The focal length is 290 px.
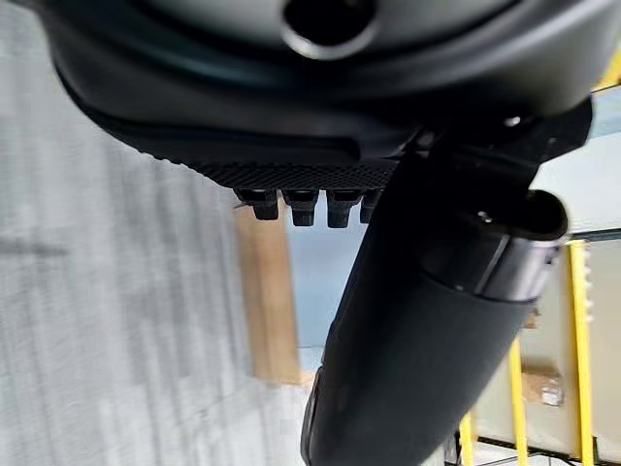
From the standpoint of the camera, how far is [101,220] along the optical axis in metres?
0.578

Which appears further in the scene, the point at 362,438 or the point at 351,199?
the point at 351,199

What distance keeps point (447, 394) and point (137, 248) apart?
0.714 m

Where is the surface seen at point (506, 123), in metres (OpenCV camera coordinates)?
(0.032, -0.022, 0.053)

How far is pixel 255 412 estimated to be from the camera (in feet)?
2.900

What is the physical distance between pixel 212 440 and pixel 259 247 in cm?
50.9

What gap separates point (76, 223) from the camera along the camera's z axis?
21.45 inches

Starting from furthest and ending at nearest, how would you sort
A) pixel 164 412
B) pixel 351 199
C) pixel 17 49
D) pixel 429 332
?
pixel 164 412
pixel 17 49
pixel 351 199
pixel 429 332

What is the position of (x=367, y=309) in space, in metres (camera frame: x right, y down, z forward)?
(0.009, 0.013, 0.060)

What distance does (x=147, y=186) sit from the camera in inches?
25.94

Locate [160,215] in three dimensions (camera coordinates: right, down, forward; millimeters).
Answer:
(-380, -71, 680)

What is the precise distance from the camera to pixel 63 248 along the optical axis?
20.76 inches

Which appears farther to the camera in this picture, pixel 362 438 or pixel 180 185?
pixel 180 185

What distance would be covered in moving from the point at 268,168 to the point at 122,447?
2.503 feet

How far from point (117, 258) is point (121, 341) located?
0.167 m

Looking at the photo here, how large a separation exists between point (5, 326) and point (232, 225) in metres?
0.475

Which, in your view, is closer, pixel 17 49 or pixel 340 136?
pixel 340 136

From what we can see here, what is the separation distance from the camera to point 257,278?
0.778 meters

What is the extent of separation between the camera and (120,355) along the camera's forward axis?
59.2cm

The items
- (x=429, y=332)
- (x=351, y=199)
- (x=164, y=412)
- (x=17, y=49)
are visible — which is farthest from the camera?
(x=164, y=412)

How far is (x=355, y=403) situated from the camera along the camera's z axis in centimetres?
6.7

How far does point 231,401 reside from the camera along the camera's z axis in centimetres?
81.4

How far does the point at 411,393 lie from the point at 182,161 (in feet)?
0.234
